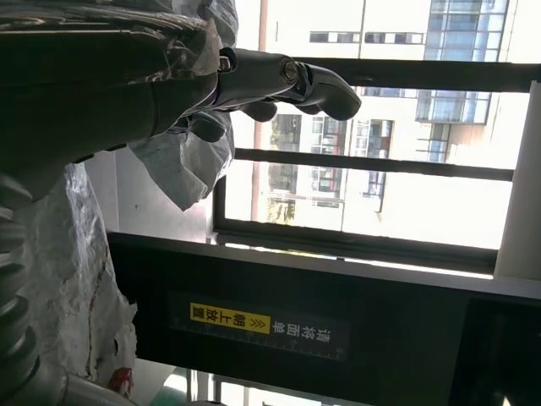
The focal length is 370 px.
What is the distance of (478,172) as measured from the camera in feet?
7.390

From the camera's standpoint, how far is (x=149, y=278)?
42.2 cm

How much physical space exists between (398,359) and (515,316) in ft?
0.379

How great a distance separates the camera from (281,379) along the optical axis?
1.335 feet

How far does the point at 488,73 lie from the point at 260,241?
1.797 meters

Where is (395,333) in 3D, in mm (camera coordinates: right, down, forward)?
(125, 132, 366)

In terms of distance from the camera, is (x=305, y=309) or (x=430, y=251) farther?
(x=430, y=251)

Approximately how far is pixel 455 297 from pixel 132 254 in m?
0.347

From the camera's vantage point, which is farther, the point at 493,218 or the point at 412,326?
the point at 493,218

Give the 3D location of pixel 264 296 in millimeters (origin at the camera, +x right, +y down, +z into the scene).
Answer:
(-7, 101, 392)

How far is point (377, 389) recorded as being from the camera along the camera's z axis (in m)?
0.381

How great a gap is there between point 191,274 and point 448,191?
229.1 centimetres

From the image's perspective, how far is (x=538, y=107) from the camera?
1851 millimetres

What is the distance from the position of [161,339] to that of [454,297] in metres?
0.327

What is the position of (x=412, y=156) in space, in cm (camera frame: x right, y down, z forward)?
(91.6, -30.2, 235.8)

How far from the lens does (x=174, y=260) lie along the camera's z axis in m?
0.410

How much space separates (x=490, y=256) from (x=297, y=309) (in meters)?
2.302

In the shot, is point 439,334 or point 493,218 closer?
point 439,334

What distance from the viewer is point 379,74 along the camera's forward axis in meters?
2.251

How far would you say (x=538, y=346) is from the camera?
0.339m

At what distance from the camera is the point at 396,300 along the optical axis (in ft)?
1.185
